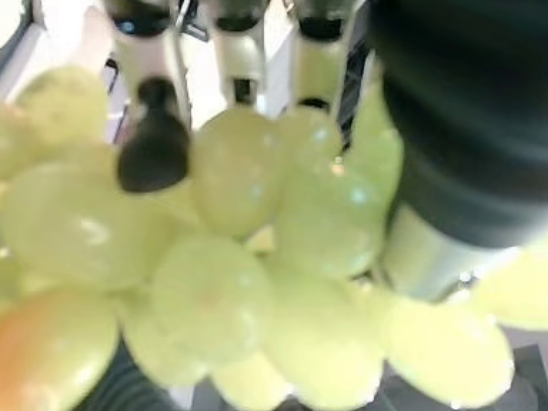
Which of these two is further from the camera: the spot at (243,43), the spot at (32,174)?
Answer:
spot at (243,43)
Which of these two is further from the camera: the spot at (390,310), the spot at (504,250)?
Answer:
spot at (390,310)
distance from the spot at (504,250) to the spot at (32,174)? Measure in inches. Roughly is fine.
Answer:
4
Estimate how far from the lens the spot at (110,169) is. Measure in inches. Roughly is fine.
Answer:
4
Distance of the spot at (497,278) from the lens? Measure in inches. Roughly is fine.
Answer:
4
